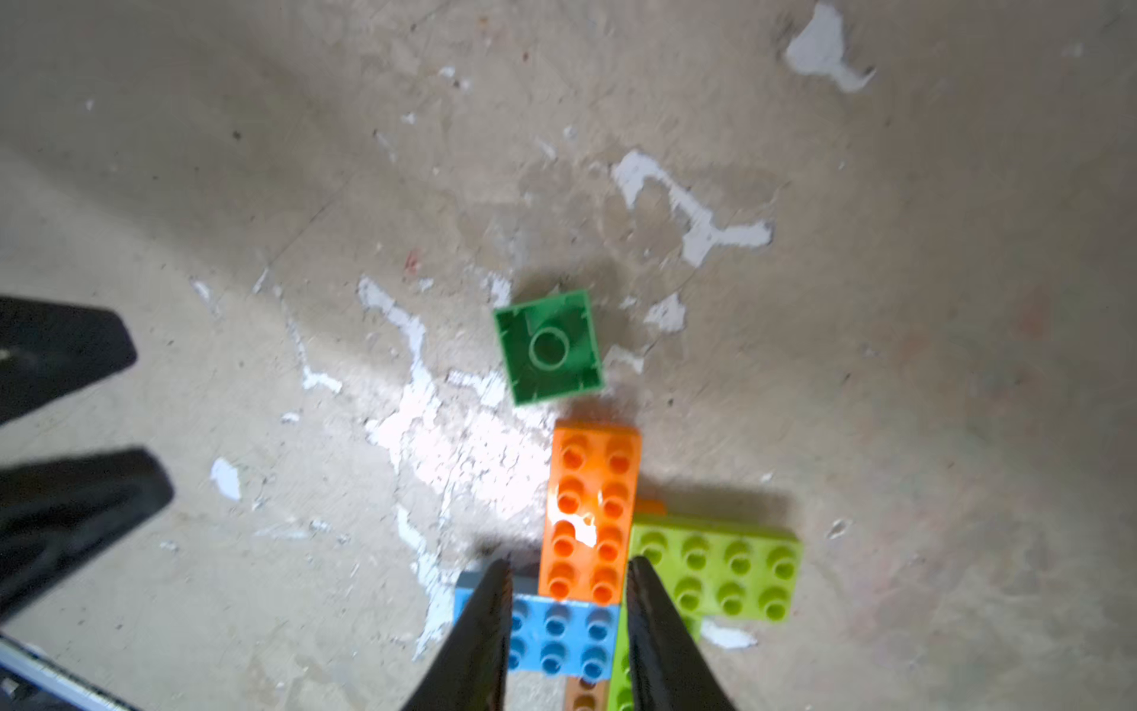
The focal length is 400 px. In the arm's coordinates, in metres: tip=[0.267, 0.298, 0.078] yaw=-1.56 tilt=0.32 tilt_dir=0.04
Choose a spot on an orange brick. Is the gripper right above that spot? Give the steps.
Orange brick: at (590, 493)
Spot straight below the gripper: (570, 489)
Error right in the image ≈ 0.007 m
Error up in the image ≈ -0.004 m
Image right, in the arm's axes = (cos(yaw), sin(yaw)) = (cos(-1.56), sin(-1.56)) = (0.011, -1.000)
Image up, in the arm's axes = (-sin(yaw), cos(yaw)) = (1.000, 0.011)
Move = error right × image right + error up × image up = 0.007 × (0.011, -1.000) + (-0.004) × (1.000, 0.011) = (-0.004, -0.007) m
New position = tip + move = (0.267, 0.298) + (-0.004, -0.007) = (0.263, 0.291) m
Length of the move = √((-0.004)² + (-0.007)²) = 0.008 m
Lined up (within 0.02 m)? 0.008 < 0.02, so yes
